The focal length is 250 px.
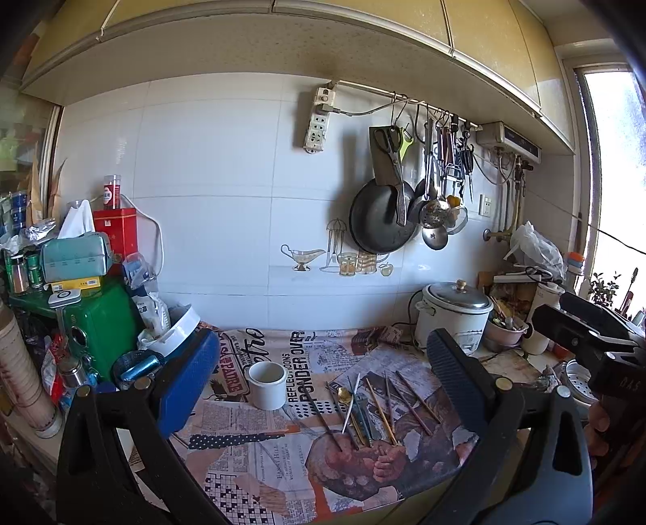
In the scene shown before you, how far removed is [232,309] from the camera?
0.721m

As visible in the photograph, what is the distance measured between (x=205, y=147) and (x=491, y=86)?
812 mm

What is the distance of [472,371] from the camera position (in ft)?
0.247

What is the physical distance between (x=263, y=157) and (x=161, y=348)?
573 millimetres

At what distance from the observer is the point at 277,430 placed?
431 mm

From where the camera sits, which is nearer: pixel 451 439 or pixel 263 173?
pixel 451 439

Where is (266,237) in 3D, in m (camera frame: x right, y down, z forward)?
(-0.164, -0.066, 0.694)

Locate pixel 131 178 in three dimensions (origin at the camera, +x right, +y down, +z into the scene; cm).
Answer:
(-57.6, -24.5, 54.9)

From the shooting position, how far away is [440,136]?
0.647 m

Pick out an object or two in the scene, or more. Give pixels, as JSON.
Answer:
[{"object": "white cup", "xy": [265, 380]}, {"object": "green tin", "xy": [100, 318]}]

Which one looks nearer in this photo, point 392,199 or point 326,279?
point 392,199

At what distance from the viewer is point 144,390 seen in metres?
0.062

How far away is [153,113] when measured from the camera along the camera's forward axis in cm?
51.6

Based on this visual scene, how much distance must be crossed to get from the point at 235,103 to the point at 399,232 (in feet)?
2.031

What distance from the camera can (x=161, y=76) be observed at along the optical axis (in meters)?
0.468

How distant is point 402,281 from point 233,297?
564 millimetres

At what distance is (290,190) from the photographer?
2.222ft

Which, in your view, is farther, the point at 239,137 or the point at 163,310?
the point at 239,137
